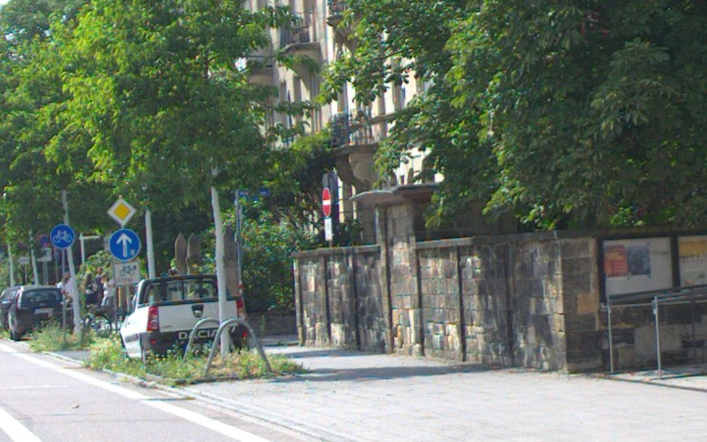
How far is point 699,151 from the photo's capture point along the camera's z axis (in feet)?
107

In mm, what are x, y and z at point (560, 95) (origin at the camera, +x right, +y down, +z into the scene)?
(2466, -1489, 33738)

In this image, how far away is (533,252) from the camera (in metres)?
36.9

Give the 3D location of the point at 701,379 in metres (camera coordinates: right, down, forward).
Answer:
(3.81, 1.73, 30.88)

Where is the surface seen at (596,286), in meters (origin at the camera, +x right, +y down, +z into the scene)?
(2.92, 0.78, 33.94)

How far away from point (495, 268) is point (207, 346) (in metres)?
6.02

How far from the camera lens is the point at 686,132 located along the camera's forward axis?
3273cm

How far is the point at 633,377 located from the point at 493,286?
7549 millimetres

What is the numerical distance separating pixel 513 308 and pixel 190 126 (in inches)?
209

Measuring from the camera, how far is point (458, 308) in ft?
139

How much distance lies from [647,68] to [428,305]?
43.2 ft

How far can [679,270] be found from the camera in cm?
3411

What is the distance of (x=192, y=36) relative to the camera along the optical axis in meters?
40.0

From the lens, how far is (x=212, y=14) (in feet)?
133

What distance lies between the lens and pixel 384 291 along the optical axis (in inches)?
1912

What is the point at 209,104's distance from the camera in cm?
4067
